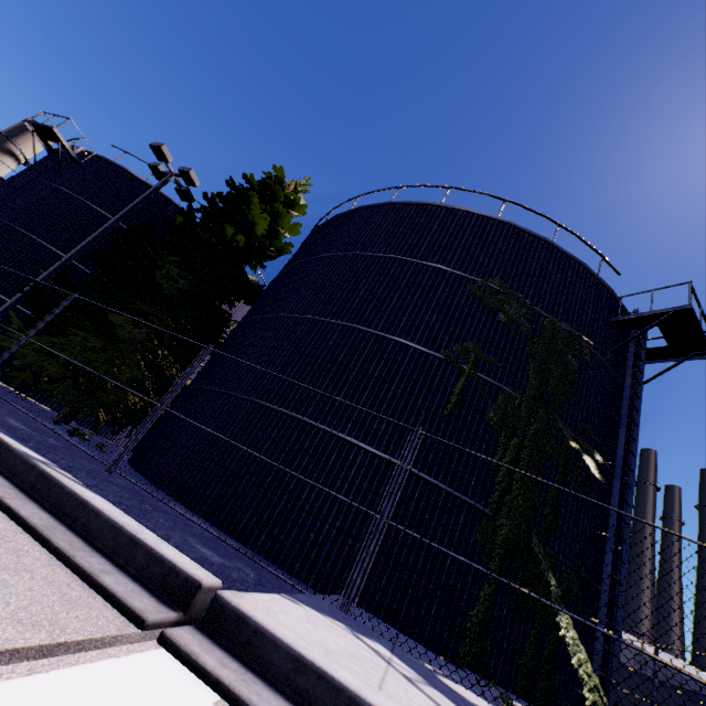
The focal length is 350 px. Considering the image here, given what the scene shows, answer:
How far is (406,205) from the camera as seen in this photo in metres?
13.3

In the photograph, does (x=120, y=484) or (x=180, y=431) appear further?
(x=180, y=431)

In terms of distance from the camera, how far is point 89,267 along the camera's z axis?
58.0 feet

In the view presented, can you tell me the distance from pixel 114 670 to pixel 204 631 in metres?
0.85

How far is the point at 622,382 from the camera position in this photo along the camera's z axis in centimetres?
1166

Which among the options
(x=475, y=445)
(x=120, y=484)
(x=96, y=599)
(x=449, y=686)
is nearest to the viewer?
(x=96, y=599)

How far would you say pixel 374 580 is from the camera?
6949 mm

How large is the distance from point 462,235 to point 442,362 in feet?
16.5

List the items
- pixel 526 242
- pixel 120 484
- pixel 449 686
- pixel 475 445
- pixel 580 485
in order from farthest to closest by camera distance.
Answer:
pixel 526 242
pixel 580 485
pixel 475 445
pixel 120 484
pixel 449 686

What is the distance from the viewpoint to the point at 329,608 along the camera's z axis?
15.1ft

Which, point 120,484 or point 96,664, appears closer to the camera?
point 96,664

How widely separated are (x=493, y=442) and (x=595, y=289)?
7387 millimetres

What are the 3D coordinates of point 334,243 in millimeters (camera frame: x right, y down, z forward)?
(-697, -4205, 13523)

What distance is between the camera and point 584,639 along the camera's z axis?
8102mm

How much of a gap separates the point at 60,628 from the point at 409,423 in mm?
7408

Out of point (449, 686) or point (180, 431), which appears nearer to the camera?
point (449, 686)

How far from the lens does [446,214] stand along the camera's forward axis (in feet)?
41.2

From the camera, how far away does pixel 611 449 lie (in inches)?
410

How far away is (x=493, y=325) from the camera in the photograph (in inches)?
400

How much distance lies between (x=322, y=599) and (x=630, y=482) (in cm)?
980

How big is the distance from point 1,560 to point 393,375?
784 centimetres

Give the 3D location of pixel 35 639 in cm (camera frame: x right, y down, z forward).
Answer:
(-138, 125, 154)

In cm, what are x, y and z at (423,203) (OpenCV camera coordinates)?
(259, -553, 1306)
